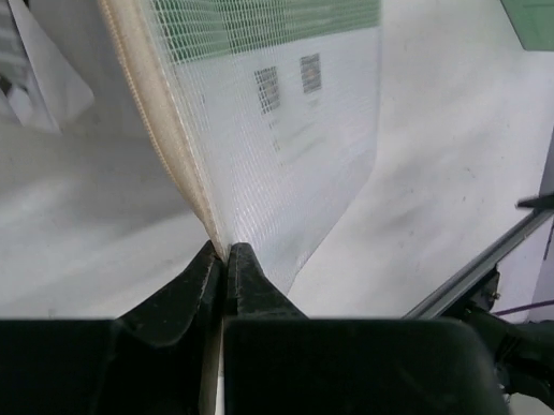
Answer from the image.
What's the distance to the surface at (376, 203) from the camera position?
about 365 millimeters

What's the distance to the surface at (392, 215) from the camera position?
about 387 millimeters

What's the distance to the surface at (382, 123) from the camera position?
about 334 millimeters

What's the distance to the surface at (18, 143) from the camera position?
about 168 millimeters

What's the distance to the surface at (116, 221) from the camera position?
about 209 millimeters

